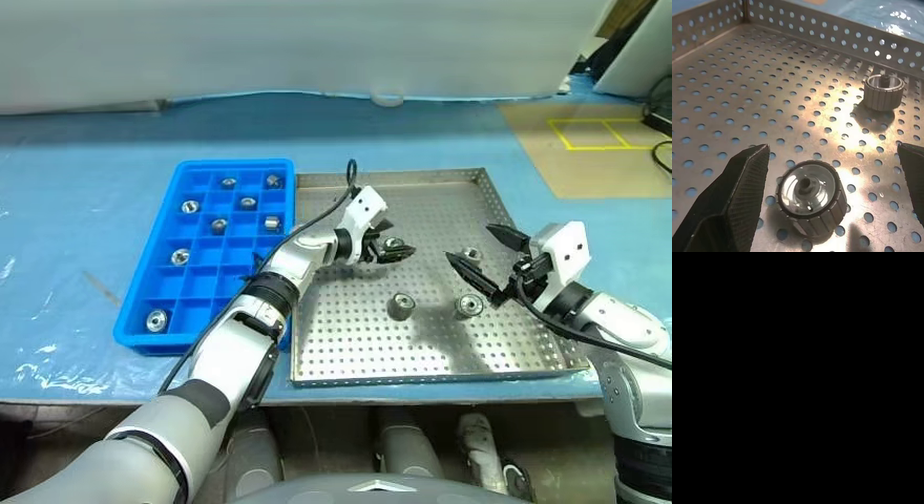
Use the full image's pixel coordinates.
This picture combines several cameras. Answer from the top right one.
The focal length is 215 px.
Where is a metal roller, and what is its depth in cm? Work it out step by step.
Position in the image: (811, 199)
Endpoints: (791, 168), (836, 226)
Size in pixels = sqrt((836 - 791)^2 + (226 - 168)^2) = 73 px
Actual size: about 4.0 cm
Distance from the camera = focal length * actual size / size in pixels = 215 * 4.0 / 73 = 11.8 cm
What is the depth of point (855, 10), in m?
0.414
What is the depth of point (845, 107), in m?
0.203
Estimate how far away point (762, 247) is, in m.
0.115
